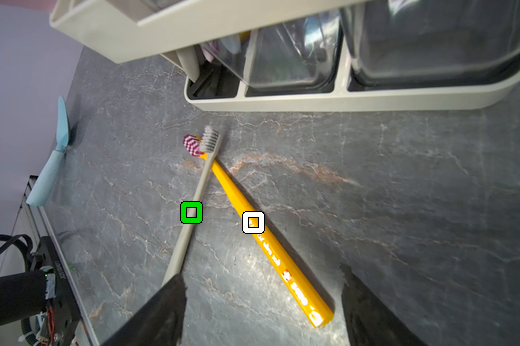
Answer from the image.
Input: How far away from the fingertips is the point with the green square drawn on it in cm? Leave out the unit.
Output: 11.2
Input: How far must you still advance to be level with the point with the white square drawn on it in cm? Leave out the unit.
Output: 5.9
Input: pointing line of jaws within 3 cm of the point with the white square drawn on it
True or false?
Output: true
